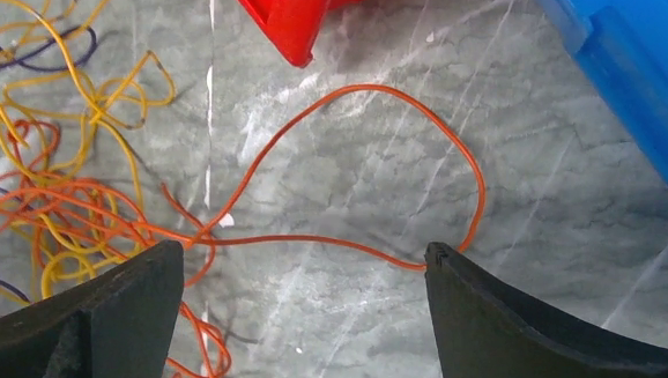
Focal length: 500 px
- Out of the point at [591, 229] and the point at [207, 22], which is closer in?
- The point at [591, 229].
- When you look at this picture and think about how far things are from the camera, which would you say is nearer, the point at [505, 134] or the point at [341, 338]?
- The point at [505, 134].
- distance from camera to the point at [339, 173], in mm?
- 188 mm.
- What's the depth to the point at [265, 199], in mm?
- 198 mm.
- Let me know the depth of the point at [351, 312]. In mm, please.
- 195 mm.
